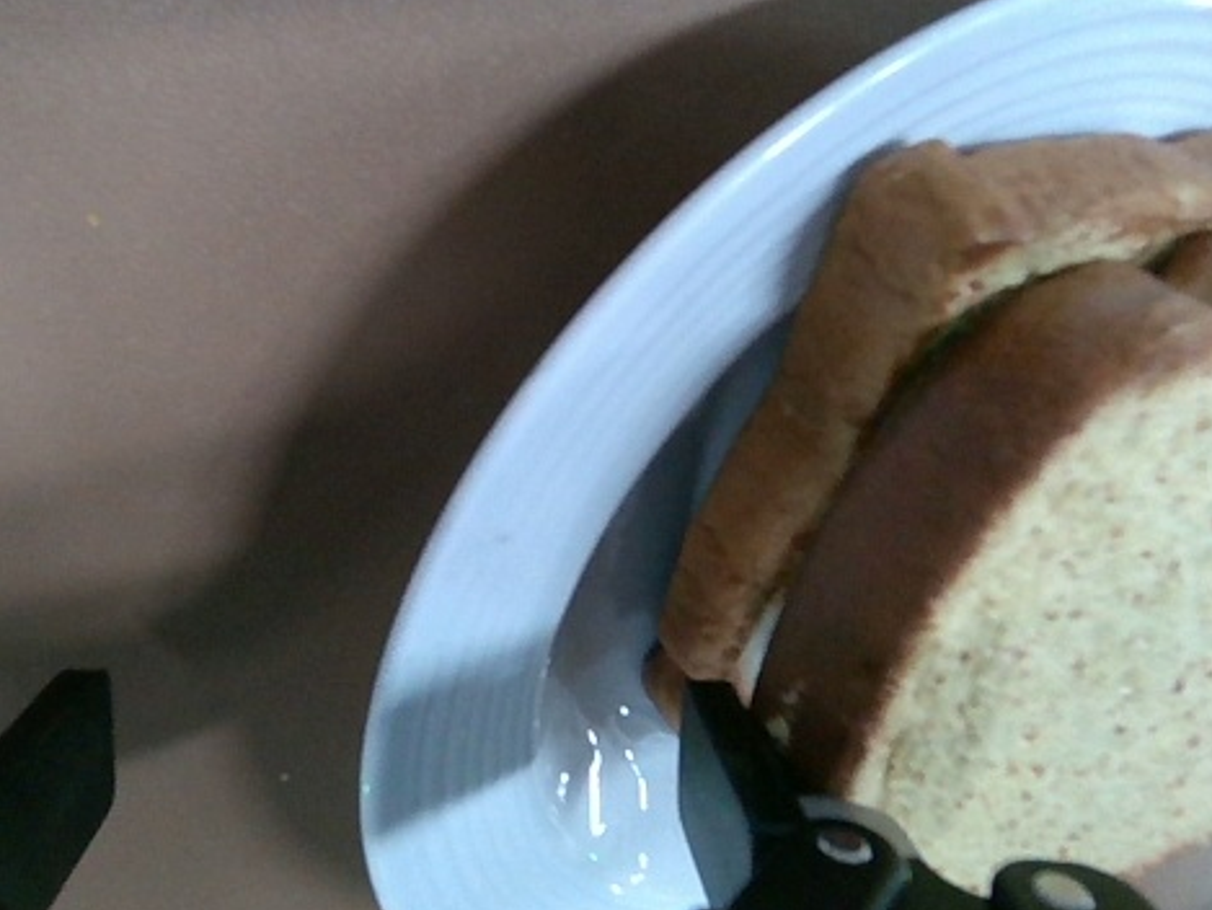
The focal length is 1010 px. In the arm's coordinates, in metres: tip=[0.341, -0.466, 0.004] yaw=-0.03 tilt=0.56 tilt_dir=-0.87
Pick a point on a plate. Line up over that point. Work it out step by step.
Plate: pixel (518, 766)
Where the gripper would land: (397, 736)
Error right in the picture ~ 0.017 m
Error up in the picture ~ -0.002 m
Picture right, in the arm's axes = (cos(yaw), sin(yaw)) = (cos(-0.03), sin(-0.03)) = (1.000, -0.030)
Picture up, in the arm's axes = (-sin(yaw), cos(yaw)) = (0.030, 1.000)
Move = error right * picture right + error up * picture up = 0.017 * (1.000, -0.030) + (-0.002) * (0.030, 1.000) = (0.017, -0.003) m
New position = tip + move = (0.341, -0.466) + (0.017, -0.003) = (0.358, -0.469) m
Length of the move = sqrt(0.017**2 + (-0.003)**2) = 0.017 m
Lined up before the move (within 0.02 m)? 0.017 < 0.02, so yes
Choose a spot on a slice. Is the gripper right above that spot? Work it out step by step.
Slice: pixel (1024, 655)
Where the gripper would land: (397, 736)
Error right in the picture ~ 0.064 m
Error up in the picture ~ 0.042 m
Picture right, in the arm's axes = (cos(yaw), sin(yaw)) = (cos(-0.03), sin(-0.03)) = (1.000, -0.030)
Picture up, in the arm's axes = (-sin(yaw), cos(yaw)) = (0.030, 1.000)
Move = error right * picture right + error up * picture up = 0.064 * (1.000, -0.030) + 0.042 * (0.030, 1.000) = (0.065, 0.040) m
New position = tip + move = (0.341, -0.466) + (0.065, 0.040) = (0.406, -0.426) m
Length of the move = sqrt(0.065**2 + 0.040**2) = 0.076 m
Lined up (within 0.02 m)? 0.076 >= 0.02, so no
